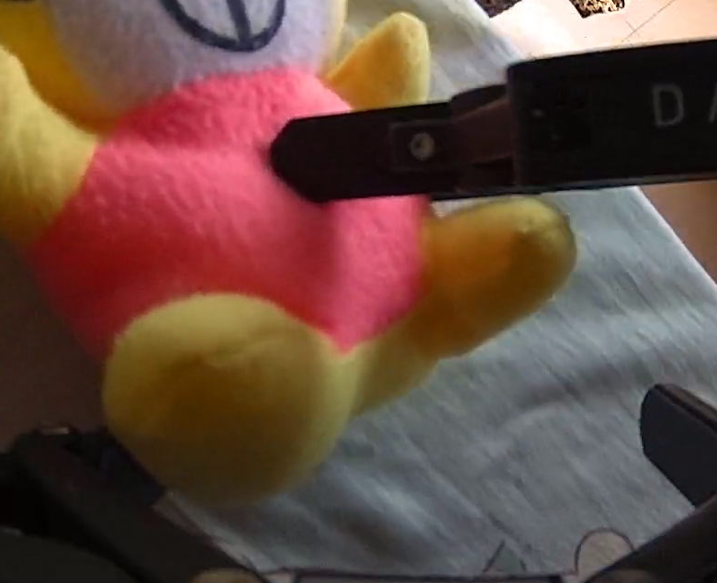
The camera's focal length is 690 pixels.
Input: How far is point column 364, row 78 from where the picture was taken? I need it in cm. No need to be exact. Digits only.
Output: 17
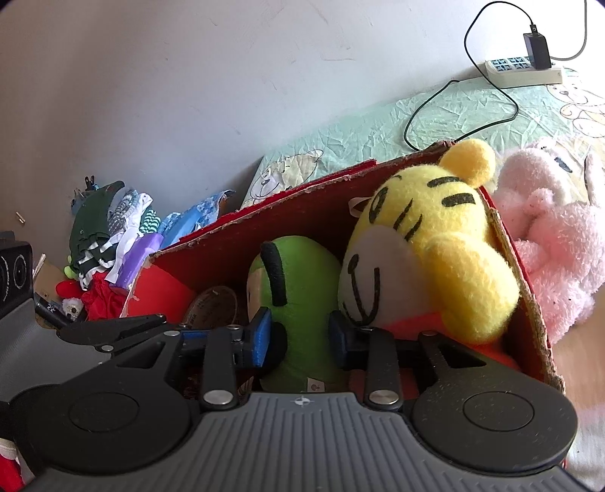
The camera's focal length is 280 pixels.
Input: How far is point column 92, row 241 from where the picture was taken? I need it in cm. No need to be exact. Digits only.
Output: 55
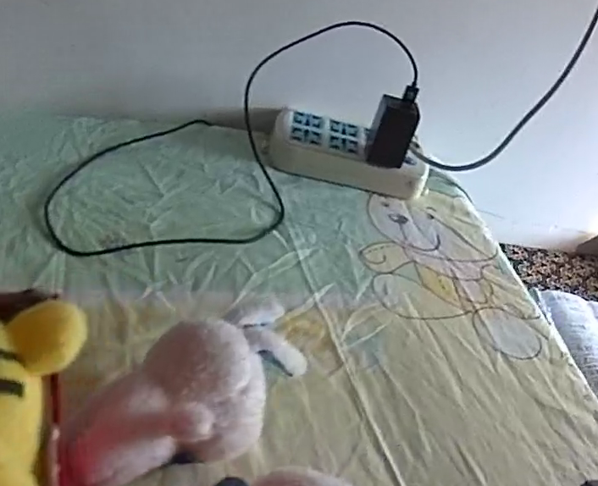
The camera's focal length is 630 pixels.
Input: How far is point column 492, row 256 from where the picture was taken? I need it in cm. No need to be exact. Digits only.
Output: 63
